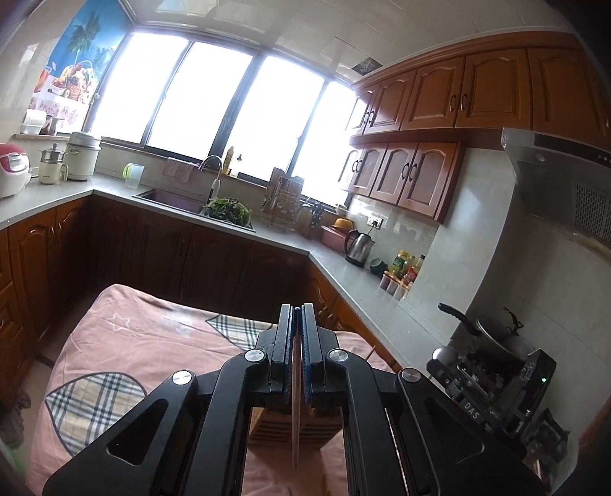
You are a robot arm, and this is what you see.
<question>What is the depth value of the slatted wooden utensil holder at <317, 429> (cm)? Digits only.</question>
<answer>27.9</answer>
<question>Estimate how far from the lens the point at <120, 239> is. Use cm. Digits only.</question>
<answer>110.4</answer>
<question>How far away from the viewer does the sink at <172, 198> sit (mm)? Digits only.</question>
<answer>1459</answer>
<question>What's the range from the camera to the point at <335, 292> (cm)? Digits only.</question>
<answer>108.1</answer>
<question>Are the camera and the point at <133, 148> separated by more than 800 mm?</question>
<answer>yes</answer>
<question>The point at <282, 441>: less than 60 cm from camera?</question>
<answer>yes</answer>
